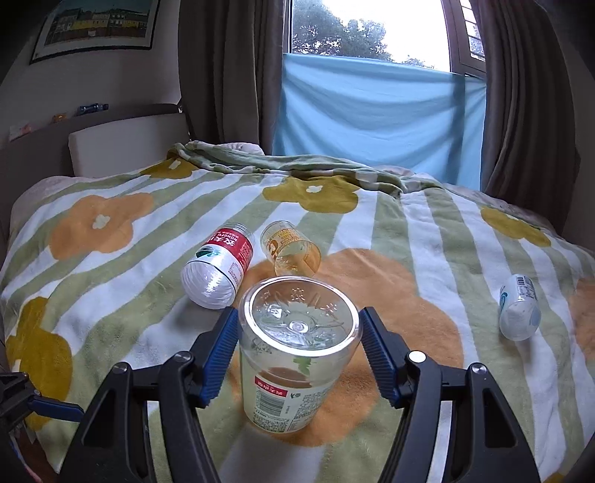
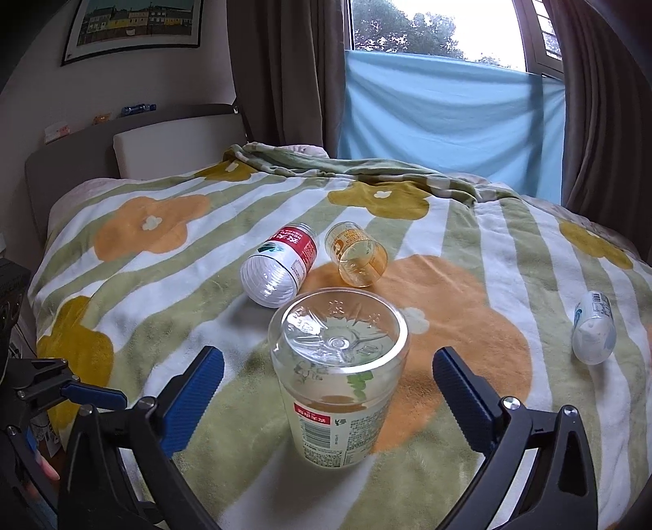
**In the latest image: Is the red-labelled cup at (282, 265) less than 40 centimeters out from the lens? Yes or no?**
Yes

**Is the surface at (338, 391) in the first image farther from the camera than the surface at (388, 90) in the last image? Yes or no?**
No

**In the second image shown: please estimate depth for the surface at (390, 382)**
9.5 centimeters

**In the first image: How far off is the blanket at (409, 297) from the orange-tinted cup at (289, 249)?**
15.7 centimeters

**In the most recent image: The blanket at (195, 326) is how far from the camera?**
23.1 centimeters

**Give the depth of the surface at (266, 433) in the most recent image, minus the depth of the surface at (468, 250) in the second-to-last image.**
-17.6 centimeters

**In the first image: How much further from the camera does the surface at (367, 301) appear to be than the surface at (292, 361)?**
16.8 centimeters

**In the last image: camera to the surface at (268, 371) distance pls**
19.8 centimeters

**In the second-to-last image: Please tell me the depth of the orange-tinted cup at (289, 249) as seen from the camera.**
26.7 centimeters

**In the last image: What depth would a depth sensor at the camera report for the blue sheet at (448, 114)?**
79.9 centimeters

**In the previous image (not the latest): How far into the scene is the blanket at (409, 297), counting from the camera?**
25.0 centimeters

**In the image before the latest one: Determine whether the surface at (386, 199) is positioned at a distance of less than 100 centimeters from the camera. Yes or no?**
Yes

